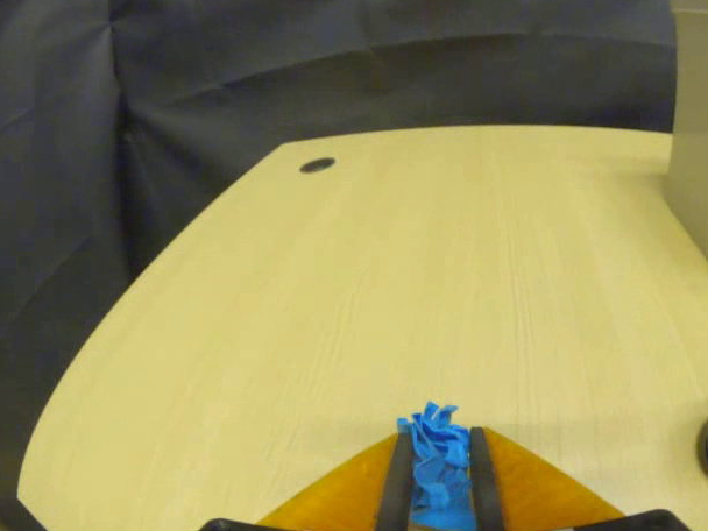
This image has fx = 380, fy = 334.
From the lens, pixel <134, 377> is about 0.27 meters away.
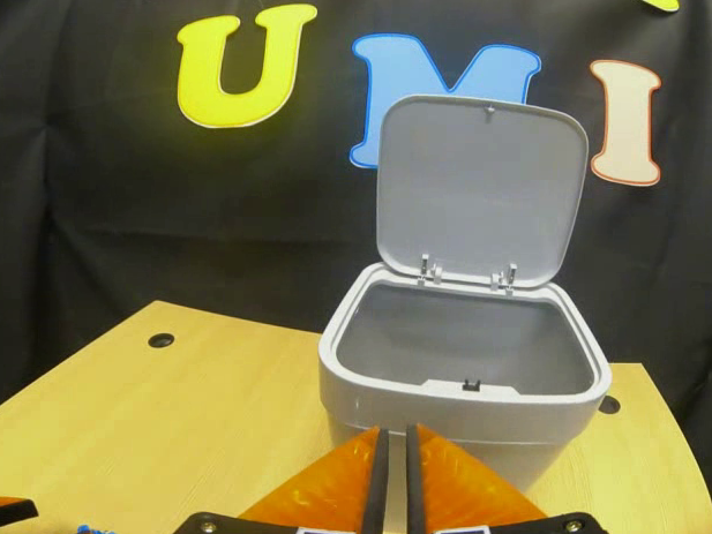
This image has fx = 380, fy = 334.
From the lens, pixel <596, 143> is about 0.54 meters away.
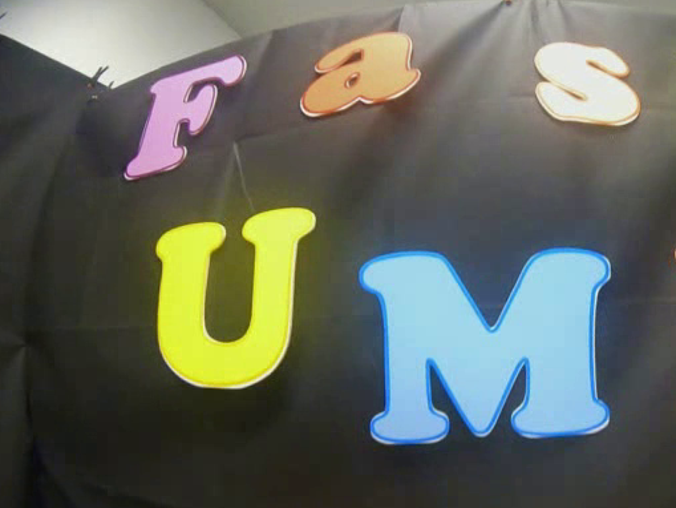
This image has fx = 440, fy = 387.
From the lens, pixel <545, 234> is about 0.52 meters away.
